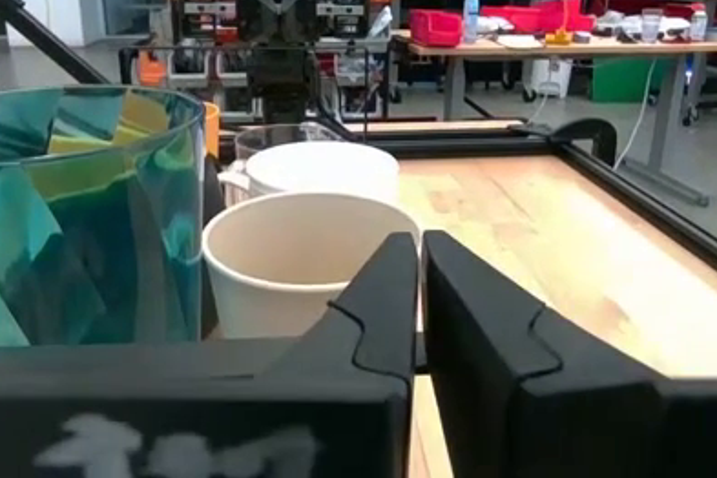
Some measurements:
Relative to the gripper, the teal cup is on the left.
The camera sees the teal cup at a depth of fifteen centimetres.
